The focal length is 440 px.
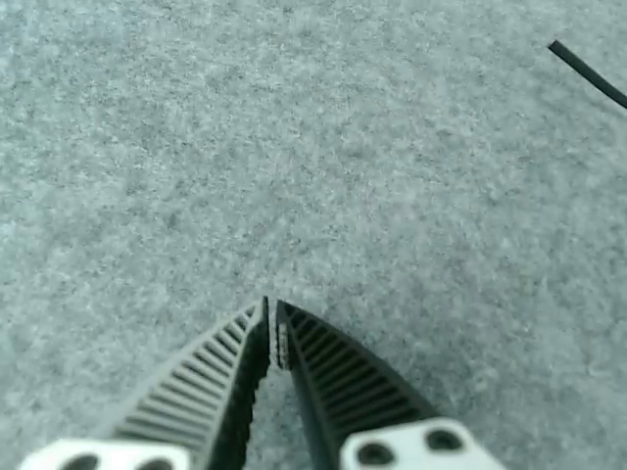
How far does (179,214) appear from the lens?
0.484 feet

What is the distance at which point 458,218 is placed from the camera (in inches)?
6.30

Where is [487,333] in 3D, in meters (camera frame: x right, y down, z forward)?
(0.060, 0.034, 0.149)

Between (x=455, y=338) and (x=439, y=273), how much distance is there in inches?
0.86

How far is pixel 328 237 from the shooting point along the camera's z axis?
0.15 m

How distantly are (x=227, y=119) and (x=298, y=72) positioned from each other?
3.3cm

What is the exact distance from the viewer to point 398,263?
15.3 centimetres

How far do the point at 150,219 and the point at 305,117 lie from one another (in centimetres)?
6.6

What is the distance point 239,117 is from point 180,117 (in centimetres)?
2.1

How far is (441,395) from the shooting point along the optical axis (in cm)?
14.4

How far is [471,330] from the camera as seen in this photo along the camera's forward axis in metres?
0.15

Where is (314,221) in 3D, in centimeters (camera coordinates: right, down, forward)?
(0.3, -0.3, 15.4)

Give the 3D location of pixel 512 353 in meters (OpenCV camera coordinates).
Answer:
(0.068, 0.041, 0.148)

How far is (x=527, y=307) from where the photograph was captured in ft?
0.50

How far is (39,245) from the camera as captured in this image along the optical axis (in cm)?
14.2

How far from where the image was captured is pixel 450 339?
0.482 feet

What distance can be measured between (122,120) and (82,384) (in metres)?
0.09

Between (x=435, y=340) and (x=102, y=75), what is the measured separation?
0.15 meters
